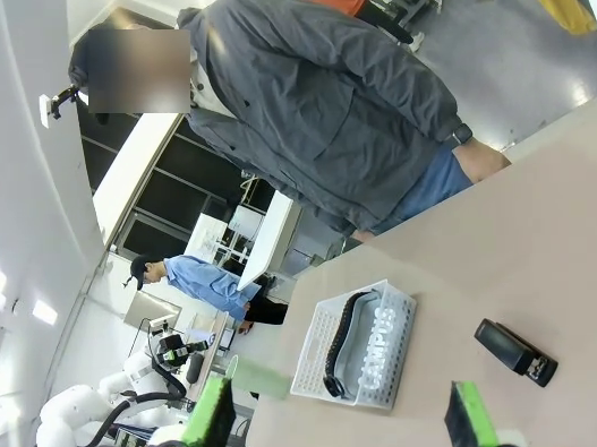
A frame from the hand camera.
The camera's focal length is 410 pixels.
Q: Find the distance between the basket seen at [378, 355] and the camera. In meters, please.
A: 0.653 m
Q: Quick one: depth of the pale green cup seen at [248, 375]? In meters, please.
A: 0.994 m
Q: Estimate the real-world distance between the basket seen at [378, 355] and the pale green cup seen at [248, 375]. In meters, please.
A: 0.455 m
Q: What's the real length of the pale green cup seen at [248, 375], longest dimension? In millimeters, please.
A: 168 mm
